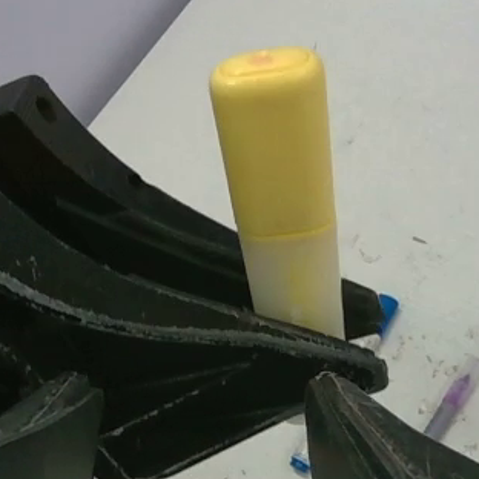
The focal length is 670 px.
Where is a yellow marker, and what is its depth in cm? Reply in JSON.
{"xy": [267, 85], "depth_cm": 13.0}
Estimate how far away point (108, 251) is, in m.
0.18
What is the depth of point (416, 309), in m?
0.50
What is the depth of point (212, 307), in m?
0.17
